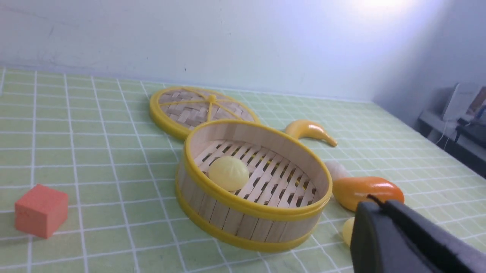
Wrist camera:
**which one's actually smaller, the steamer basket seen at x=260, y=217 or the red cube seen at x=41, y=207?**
The red cube.

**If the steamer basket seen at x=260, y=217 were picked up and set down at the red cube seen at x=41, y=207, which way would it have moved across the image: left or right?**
Left.

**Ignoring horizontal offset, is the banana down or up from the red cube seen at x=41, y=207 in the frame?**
Up.

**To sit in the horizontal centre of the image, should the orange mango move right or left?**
Left.

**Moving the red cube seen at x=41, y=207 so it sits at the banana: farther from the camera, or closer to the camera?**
Farther.

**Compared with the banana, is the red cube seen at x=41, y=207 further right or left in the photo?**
Left.

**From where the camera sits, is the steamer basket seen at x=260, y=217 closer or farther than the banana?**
Closer.

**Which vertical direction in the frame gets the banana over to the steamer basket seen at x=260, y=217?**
Down.

